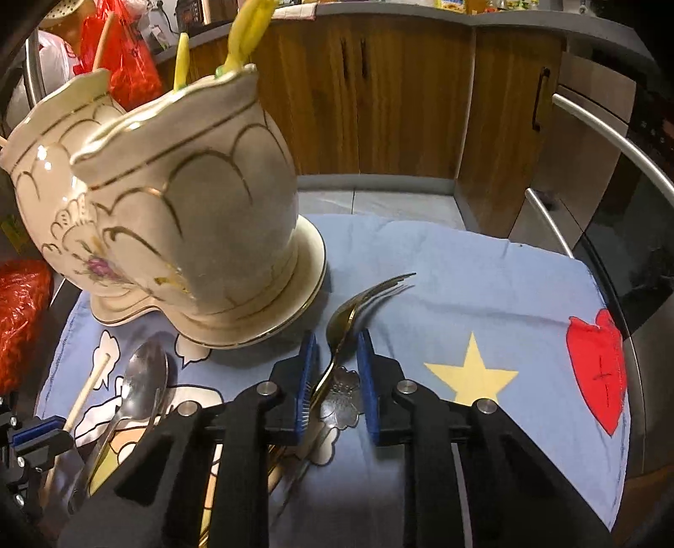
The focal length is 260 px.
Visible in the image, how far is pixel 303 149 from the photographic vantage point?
929 millimetres

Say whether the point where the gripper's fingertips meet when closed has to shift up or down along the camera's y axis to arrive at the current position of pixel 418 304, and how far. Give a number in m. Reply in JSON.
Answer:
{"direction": "up", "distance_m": 0.022}

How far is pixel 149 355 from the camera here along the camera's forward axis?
11.4cm

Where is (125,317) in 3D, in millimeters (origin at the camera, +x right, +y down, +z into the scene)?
(-128, 25, 121)

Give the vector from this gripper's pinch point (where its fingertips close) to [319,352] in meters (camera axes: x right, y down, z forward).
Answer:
(-0.008, 0.001, -0.004)

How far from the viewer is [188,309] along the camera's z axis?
9.4cm

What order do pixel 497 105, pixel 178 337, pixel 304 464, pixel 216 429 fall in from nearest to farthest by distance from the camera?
pixel 216 429 < pixel 304 464 < pixel 178 337 < pixel 497 105

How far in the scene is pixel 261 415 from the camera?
0.219 feet

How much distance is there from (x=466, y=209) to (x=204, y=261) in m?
0.97

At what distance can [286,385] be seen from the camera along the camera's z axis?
0.270 ft

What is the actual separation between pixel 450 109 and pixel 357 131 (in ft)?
1.18

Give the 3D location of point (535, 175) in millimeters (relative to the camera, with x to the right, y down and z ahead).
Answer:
(429, -215, 396)

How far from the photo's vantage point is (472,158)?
2.450 feet

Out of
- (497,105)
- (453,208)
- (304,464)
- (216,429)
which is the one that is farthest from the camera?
(453,208)

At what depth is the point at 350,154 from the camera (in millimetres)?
930

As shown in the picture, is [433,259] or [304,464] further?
[433,259]

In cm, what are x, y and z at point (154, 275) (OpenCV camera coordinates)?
(-6.1, -0.1, 7.3)

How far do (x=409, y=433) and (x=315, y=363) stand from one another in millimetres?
62

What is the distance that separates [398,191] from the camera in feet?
3.44

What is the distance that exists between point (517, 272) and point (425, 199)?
38.22 inches

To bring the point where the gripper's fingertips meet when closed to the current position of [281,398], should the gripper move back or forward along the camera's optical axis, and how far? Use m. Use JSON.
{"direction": "back", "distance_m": 0.053}

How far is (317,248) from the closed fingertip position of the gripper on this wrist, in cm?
5.3

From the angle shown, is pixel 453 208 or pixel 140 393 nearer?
pixel 140 393

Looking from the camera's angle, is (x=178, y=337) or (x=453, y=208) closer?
(x=178, y=337)

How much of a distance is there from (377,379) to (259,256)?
62 millimetres

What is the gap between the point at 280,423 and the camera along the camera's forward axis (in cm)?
6.6

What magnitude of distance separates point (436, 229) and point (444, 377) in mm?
102
